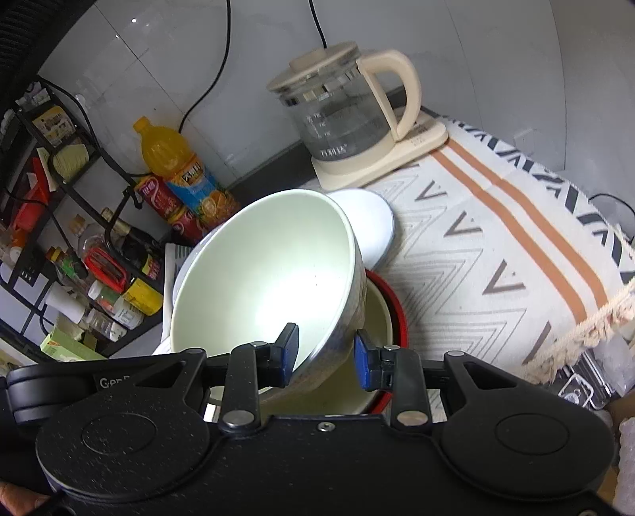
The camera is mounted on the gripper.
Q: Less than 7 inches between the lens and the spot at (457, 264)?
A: No.
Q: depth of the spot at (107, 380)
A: 3.8 inches.
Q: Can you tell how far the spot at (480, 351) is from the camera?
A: 9.4 inches.
